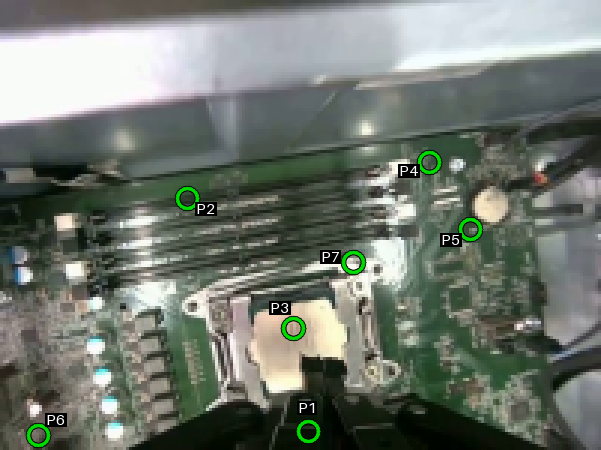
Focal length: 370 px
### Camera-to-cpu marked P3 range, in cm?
18.2

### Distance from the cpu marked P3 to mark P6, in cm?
13.1

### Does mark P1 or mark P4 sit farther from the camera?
mark P4

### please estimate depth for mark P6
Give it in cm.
17.5

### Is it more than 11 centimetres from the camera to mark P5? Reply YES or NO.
YES

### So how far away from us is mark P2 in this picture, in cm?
17.6

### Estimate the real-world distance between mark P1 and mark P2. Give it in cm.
12.0

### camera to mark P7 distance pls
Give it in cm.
19.0

